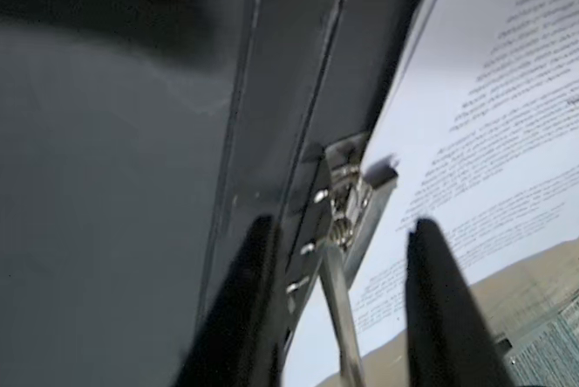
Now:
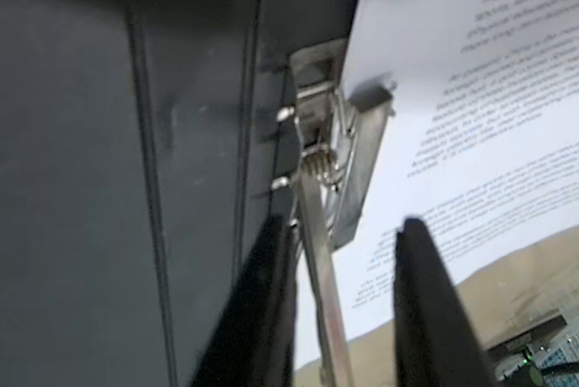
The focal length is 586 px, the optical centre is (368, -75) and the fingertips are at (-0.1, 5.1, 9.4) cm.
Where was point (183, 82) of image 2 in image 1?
[247, 175]
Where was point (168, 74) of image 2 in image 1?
[240, 170]
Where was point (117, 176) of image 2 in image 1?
[186, 249]
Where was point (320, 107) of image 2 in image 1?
[345, 187]
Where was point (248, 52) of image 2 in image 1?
[295, 150]
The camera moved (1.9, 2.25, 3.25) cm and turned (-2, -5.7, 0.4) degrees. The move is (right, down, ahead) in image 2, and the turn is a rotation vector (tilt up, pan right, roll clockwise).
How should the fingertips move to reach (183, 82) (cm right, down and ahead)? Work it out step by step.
Same point in image 1: (247, 175)
Lens distortion: small
Corrected for the turn = (247, 175) rotated by (2, 5.7, -0.4) degrees = (310, 148)
Parallax in x = 310 - 183 = 127 px
Pixels from centre = 310 - 368 = -58 px
Depth = (focal length × move right - pixels from centre × move ahead) / parallax = (586 × 1.9 - (-58) × 3.25) / 127 = (1113.4 - (-188.5)) / 127 = 1301.9 / 127 = 10.3 cm
Right of the camera = (x - centre x) × depth / focal length = (183 - 368) × 10.3 / 586 = -3.3 cm
Down from the camera = (y - centre y) × depth / focal length = (82 - (-75)) × 10.3 / 586 = 2.8 cm
Offset = (right, down, depth) - fingertips = (-3.3, 2.8, 10.3) - (-0.1, 5.1, 9.4) = (-3.2, -2.3, 0.9) cm
Would the fingertips close on that exact spot? no
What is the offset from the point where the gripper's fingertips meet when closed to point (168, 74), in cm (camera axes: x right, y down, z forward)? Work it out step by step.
Same point in image 1: (240, 170)
Lens distortion: small
Corrected for the turn = (240, 170) rotated by (2, 5.7, -0.4) degrees = (303, 143)
Parallax in x = 303 - 168 = 135 px
Pixels from centre = 303 - 368 = -65 px
Depth = (focal length × move right - pixels from centre × move ahead) / parallax = (586 × 1.9 - (-65) × 3.25) / 135 = (1113.4 - (-211.25)) / 135 = 1324.65 / 135 = 9.8 cm
Right of the camera ≈ -3.3 cm
Down from the camera ≈ 2.3 cm
Offset = (right, down, depth) - fingertips = (-3.3, 2.3, 9.8) - (-0.1, 5.1, 9.4) = (-3.2, -2.8, 0.4) cm
Would the fingertips close on that exact spot? no
